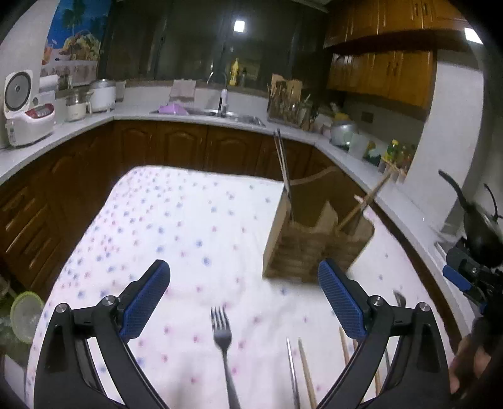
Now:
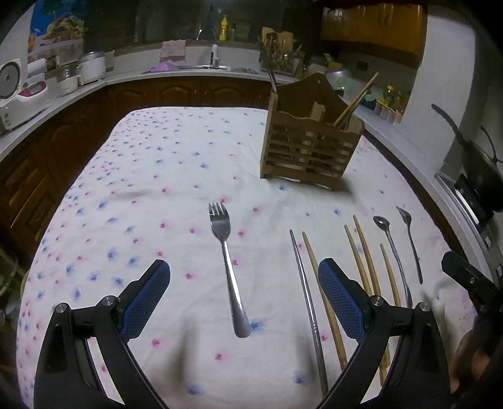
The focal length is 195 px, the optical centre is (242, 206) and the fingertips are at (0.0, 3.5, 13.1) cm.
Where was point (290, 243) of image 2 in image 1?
[286, 350]
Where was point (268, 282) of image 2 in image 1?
[263, 386]
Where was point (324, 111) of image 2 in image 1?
[336, 220]
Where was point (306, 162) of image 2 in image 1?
[311, 265]
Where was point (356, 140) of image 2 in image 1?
[363, 245]
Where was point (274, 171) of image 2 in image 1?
[278, 274]
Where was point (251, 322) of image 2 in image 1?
out of view
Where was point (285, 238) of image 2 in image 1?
[282, 346]
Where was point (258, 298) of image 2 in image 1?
[253, 400]
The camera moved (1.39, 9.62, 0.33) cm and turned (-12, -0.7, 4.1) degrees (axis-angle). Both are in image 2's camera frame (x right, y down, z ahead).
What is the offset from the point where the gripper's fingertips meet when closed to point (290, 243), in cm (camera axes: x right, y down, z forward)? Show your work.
Same point in image 1: (286, 350)
Lens distortion: too large to triangulate
Estimated depth ≈ 22.9 cm
Right of the camera ≈ 6.0 cm
Down from the camera ≈ 4.5 cm
From the fingertips = (right, down, depth) − fingertips = (6.0, 4.5, 22.9) − (0.0, 3.5, 13.1) = (6.0, 1.0, 9.8) cm
Between the fingers? no
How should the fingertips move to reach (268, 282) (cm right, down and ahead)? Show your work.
Same point in image 1: (263, 386)
Lens distortion: too large to triangulate
Estimated depth ≈ 19.1 cm
Right of the camera ≈ 2.8 cm
Down from the camera ≈ 7.8 cm
From the fingertips = (right, down, depth) − fingertips = (2.8, 7.8, 19.1) − (0.0, 3.5, 13.1) = (2.8, 4.3, 6.0) cm
Between the fingers? no
